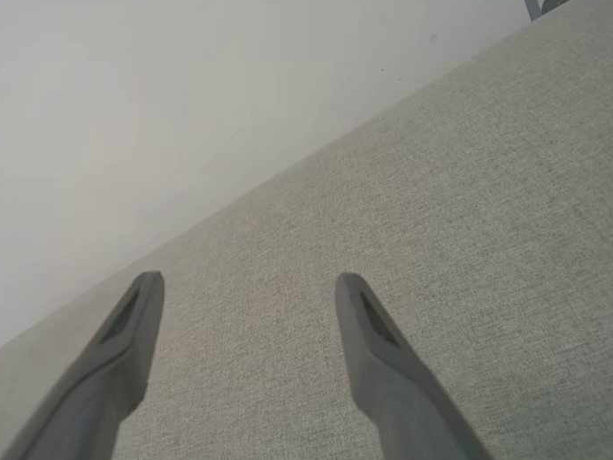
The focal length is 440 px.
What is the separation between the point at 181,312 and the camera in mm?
323

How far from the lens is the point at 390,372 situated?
0.081 m

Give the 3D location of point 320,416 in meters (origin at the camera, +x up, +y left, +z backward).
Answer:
(-0.087, -0.006, -0.204)

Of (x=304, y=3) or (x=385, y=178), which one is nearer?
(x=385, y=178)

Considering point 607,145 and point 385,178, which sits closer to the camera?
point 607,145

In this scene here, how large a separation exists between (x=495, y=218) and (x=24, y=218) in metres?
0.678

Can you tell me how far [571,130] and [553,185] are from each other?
40 millimetres

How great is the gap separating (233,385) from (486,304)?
13.9cm

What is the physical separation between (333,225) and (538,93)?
145mm

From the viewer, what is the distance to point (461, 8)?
0.528m

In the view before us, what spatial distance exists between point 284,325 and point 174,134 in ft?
1.359

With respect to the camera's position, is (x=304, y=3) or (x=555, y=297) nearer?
(x=555, y=297)

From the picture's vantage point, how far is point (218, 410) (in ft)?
0.779

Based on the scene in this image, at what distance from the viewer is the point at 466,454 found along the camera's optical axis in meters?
0.065

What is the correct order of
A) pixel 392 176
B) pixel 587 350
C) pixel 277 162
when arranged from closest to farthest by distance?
pixel 587 350
pixel 392 176
pixel 277 162

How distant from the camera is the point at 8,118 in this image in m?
0.544

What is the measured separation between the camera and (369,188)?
307mm

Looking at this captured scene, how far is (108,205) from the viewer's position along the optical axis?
640mm

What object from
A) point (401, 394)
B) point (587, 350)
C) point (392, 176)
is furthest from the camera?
point (392, 176)

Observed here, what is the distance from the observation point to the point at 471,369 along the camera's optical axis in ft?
0.608

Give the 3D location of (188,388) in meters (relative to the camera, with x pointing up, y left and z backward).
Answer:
(-0.099, 0.073, -0.262)

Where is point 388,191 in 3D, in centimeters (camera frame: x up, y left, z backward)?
(2.5, -5.2, -29.1)

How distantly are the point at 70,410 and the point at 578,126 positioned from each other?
10.56 inches
